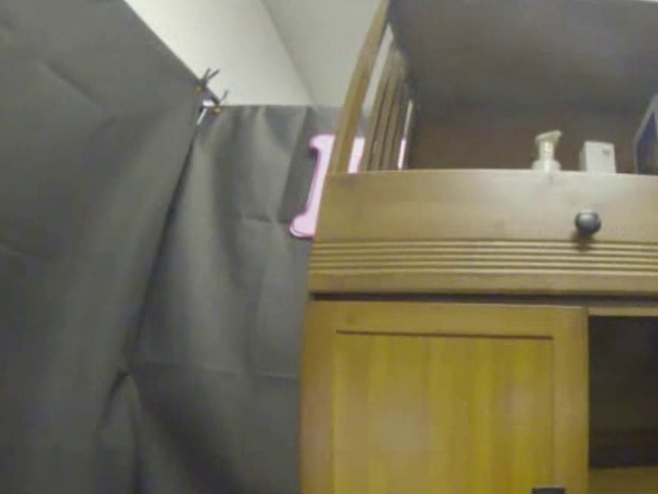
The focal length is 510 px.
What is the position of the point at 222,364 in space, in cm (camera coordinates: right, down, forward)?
(-26.6, 29.3, 113.3)

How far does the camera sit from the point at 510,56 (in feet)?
2.85

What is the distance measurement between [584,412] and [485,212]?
0.26 meters

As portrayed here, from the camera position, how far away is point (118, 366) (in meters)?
1.06

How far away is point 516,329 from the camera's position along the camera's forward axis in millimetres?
455

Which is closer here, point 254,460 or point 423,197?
point 423,197

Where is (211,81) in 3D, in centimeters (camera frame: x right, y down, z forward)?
(-46.6, -65.2, 165.3)

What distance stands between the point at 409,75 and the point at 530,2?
1.040ft

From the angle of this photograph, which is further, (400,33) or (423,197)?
(400,33)

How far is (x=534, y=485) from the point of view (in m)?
0.39

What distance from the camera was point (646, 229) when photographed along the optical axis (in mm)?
448

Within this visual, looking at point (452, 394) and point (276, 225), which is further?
point (276, 225)

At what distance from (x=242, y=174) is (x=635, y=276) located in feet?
3.77

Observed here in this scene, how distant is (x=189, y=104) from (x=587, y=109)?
114.9 cm

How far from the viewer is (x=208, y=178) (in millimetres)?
1383

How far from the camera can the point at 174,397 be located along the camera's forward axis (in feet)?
3.57

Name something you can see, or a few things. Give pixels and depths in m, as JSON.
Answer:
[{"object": "wooden shoe cabinet", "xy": [565, 253], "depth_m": 0.467}]

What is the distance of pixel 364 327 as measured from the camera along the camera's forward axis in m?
0.50
